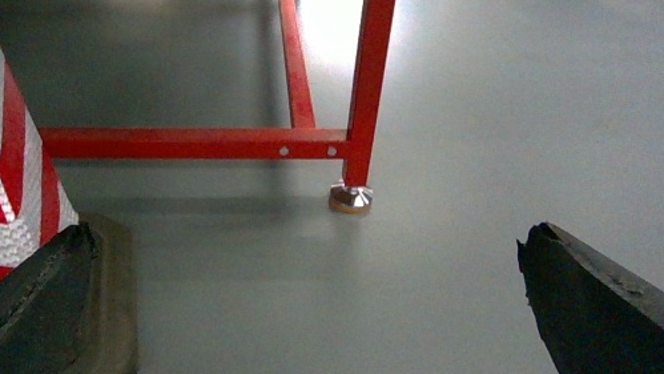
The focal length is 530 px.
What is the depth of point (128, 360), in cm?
67.2
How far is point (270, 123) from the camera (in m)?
1.20
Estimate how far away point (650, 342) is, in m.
0.07
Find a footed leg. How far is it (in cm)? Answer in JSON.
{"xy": [353, 196], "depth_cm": 94.2}
